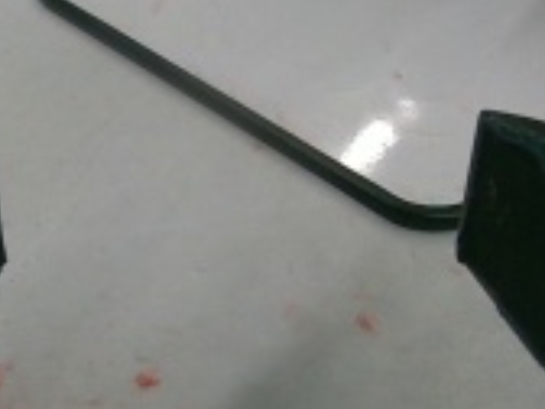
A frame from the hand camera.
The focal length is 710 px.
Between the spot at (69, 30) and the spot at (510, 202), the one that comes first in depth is the spot at (510, 202).
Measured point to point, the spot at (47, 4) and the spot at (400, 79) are 0.111 meters apart.
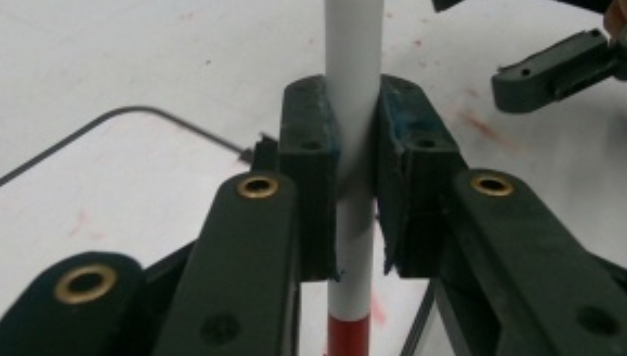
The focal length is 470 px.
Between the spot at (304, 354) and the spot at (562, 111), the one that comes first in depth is the spot at (304, 354).
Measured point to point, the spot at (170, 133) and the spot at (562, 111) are 0.224 meters apart.
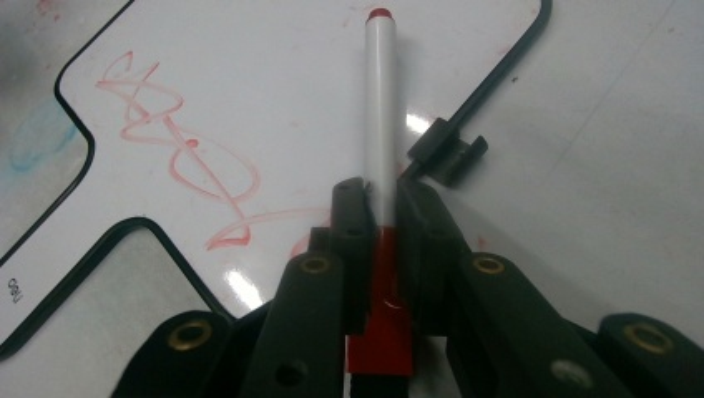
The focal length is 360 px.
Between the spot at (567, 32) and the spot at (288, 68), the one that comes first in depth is the spot at (567, 32).
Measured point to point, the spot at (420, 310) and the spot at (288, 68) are 0.116 meters apart.
